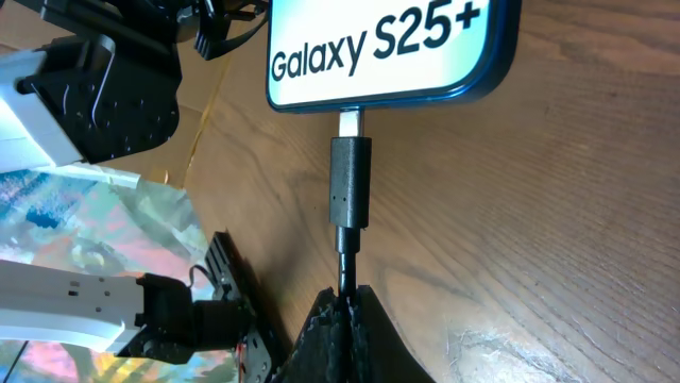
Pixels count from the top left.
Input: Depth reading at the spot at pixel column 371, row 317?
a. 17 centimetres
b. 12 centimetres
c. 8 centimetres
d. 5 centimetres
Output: c.
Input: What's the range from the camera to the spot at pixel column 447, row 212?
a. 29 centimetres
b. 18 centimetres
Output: a.
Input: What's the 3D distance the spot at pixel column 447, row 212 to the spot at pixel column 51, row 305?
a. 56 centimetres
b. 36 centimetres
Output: b.
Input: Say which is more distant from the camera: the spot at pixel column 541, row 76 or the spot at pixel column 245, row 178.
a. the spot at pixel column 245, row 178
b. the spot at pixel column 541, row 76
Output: a.
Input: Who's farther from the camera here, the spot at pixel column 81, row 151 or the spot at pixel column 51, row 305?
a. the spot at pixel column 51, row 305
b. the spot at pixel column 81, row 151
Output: a.
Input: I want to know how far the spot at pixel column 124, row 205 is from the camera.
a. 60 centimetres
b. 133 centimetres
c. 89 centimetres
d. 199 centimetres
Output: c.
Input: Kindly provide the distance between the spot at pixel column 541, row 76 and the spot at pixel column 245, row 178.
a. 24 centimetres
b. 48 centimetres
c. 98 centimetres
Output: b.
